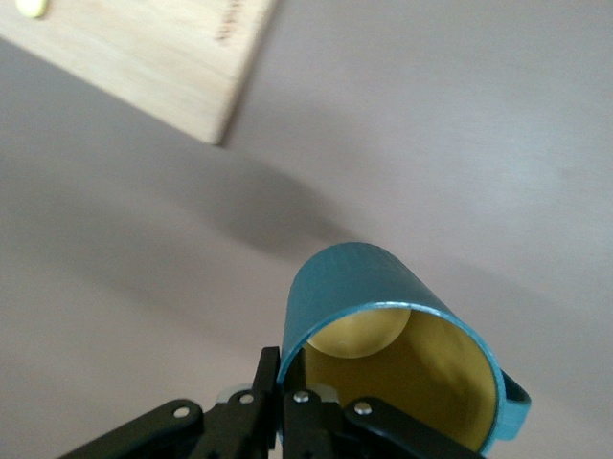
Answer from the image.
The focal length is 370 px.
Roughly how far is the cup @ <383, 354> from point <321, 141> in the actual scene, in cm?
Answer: 20 centimeters
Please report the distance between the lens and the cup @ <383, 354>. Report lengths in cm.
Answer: 21 centimeters
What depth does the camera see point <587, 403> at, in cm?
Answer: 36 centimeters
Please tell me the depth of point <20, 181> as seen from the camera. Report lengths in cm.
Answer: 40 centimeters
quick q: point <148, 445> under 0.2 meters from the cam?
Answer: yes
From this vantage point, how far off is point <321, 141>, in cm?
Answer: 34 centimeters
